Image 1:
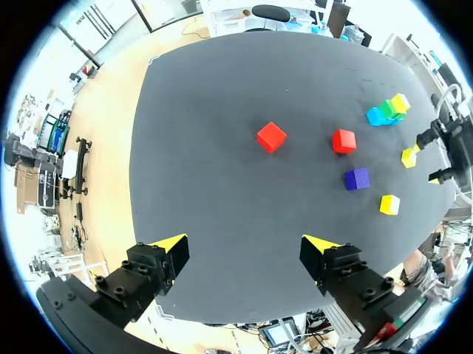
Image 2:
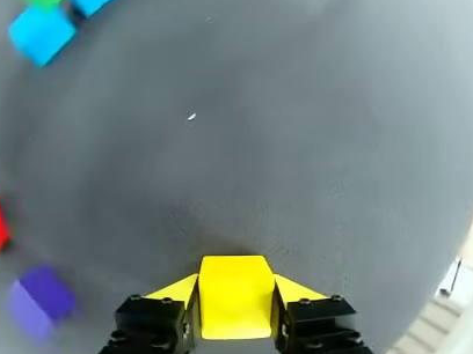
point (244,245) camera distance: 11.7cm
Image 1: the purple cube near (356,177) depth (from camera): 18.9cm
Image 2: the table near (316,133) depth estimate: 12.3cm
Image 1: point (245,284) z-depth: 20.7cm
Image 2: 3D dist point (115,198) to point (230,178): 5.8cm
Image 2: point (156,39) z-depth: 11.5cm
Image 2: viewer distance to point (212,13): 11.9cm
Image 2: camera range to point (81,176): 10.9cm
